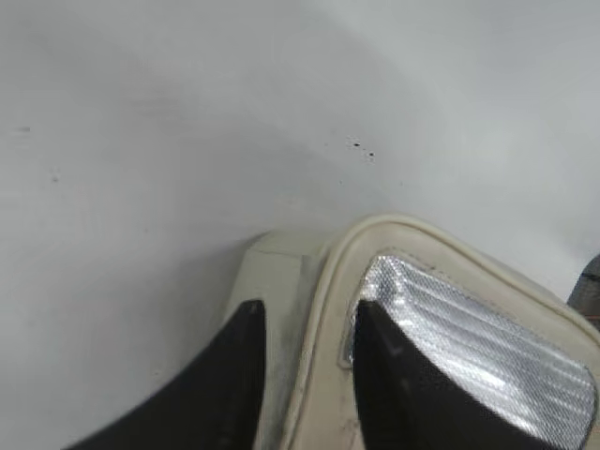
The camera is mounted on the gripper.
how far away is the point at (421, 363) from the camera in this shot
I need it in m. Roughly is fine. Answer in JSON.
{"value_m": 0.09}
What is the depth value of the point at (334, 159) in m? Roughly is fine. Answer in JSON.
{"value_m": 0.30}
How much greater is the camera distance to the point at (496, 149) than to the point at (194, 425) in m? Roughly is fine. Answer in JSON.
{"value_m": 0.27}
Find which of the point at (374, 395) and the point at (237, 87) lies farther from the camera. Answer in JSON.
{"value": "point at (237, 87)"}
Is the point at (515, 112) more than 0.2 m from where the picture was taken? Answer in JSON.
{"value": true}
